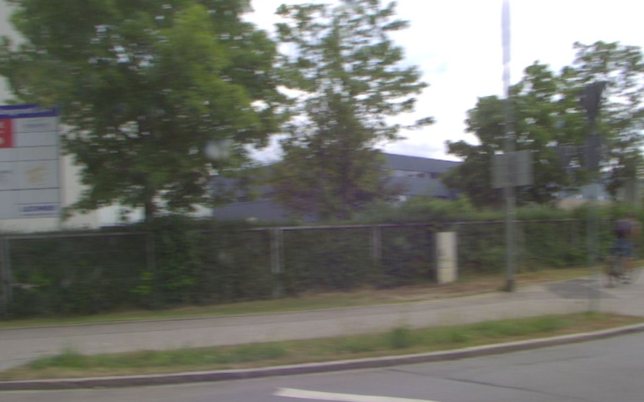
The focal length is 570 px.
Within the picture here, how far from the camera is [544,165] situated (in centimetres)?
2056

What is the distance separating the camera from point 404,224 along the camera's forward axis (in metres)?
16.4

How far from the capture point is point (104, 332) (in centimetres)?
944

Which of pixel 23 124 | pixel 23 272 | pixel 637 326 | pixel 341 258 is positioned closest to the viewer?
pixel 637 326

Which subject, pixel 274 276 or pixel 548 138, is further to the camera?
pixel 548 138

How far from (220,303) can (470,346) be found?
7505 mm

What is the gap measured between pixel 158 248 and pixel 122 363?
576 cm

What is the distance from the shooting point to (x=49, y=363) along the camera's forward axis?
7.22m

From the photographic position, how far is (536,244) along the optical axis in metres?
19.1

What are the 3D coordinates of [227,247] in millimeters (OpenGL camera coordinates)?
(-2222, -1081, -13645)

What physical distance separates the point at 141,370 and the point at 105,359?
71 centimetres

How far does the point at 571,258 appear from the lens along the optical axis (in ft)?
65.3

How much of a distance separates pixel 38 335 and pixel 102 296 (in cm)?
321

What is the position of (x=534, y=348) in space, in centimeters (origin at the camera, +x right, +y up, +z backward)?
(286, -190, -738)

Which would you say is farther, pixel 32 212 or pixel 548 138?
pixel 548 138

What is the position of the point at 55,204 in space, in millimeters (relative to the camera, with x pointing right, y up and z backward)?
(-5811, -111, -12987)

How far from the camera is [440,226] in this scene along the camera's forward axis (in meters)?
16.8

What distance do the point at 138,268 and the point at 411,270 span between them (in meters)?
7.53

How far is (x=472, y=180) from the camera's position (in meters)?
21.8

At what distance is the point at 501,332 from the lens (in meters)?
8.06

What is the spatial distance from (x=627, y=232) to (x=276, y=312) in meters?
8.85

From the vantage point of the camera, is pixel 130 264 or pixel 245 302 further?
pixel 245 302

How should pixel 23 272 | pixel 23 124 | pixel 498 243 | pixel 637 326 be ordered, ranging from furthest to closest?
pixel 498 243
pixel 23 124
pixel 23 272
pixel 637 326
